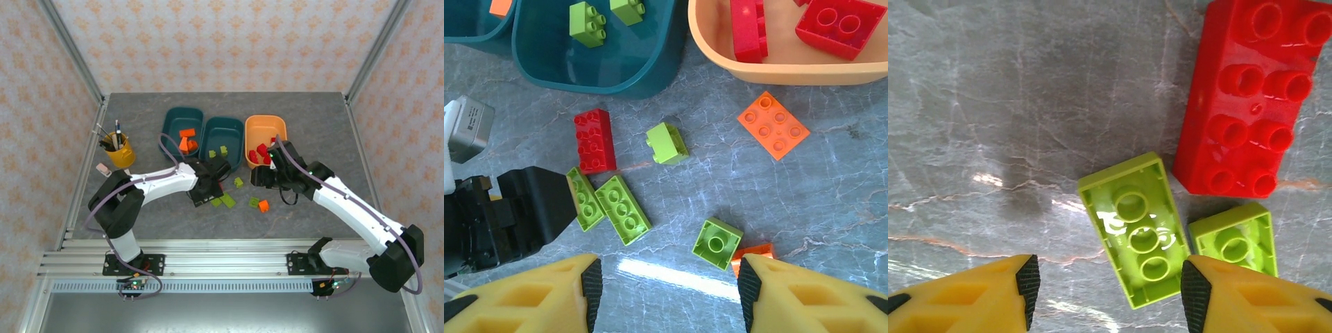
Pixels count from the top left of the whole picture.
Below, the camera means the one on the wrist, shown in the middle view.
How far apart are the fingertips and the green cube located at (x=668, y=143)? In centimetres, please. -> Estimated at 14.8cm.
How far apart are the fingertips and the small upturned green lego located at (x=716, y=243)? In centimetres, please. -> Estimated at 14.3cm.
